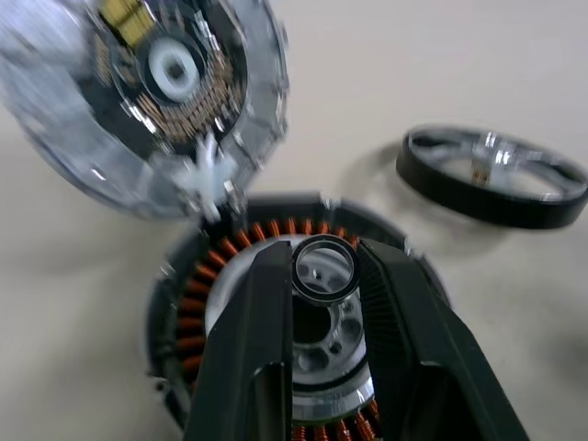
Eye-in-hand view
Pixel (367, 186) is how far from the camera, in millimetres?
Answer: ~188 millimetres
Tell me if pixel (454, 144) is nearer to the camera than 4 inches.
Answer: no
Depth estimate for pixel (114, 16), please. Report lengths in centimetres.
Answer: ~9.7 centimetres
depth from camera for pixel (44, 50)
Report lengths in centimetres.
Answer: ~8.5 centimetres
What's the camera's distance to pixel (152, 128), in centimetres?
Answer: ~11.0 centimetres
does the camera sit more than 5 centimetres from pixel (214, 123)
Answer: yes
